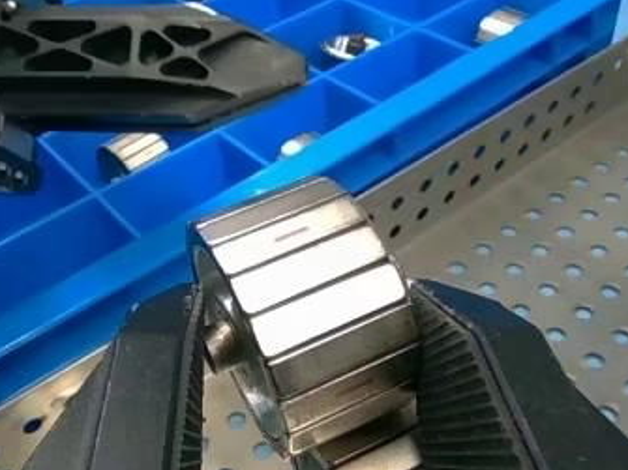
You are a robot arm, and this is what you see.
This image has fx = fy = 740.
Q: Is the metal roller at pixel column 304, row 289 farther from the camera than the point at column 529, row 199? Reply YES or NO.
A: NO
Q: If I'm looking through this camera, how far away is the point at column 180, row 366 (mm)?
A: 75 mm
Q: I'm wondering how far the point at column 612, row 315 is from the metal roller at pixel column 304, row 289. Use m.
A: 0.212 m
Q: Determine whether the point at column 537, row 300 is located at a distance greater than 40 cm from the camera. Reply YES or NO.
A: NO
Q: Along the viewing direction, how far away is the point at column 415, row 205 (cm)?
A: 28.3 cm
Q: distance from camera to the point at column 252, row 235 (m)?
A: 0.100 m
